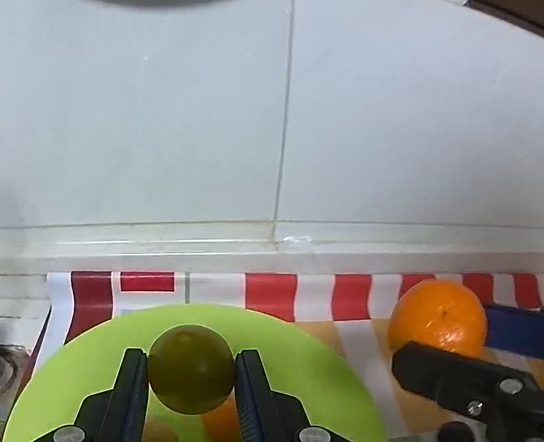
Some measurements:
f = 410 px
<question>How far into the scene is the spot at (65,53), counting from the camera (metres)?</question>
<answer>around 0.22 metres</answer>
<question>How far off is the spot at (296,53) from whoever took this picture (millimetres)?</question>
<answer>around 251 millimetres</answer>
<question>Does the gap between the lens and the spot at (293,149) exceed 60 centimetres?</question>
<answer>no</answer>
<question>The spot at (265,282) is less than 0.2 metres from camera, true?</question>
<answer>no</answer>
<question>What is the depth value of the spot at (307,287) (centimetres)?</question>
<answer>around 32 centimetres</answer>
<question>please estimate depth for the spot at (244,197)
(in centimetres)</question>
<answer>around 30 centimetres</answer>
